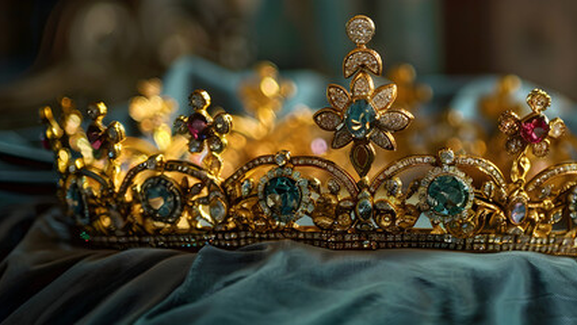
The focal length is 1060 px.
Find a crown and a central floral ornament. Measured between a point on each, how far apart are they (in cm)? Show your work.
Crown: pixel (386, 183), depth ≈ 29.2 cm
Central floral ornament: pixel (362, 103), depth ≈ 28.8 cm
Offset in the image plane ≈ 2.3 cm
Depth offset = 29.2 - 28.8 = 0.4 cm
Straight-line distance = √(offset in the image plane² + depth offset²) = √(2.3² + 0.4²) = 2.3 cm
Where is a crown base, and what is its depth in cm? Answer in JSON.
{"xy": [379, 243], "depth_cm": 29.4}
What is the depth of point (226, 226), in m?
0.298
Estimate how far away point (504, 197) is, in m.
0.295
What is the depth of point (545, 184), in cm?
30.2
